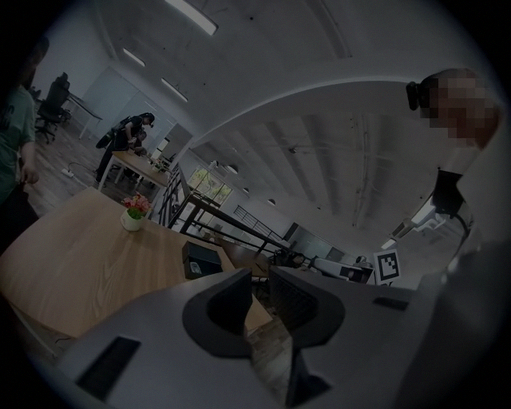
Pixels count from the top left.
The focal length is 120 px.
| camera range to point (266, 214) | 6.6 metres |
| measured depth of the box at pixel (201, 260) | 0.7 metres |
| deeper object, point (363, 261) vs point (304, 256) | point (304, 256) |
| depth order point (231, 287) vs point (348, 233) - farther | point (348, 233) |
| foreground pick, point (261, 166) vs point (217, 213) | point (217, 213) |
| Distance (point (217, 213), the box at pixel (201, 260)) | 0.8 metres |
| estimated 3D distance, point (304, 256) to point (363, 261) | 2.8 metres |
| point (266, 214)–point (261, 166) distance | 2.6 metres |
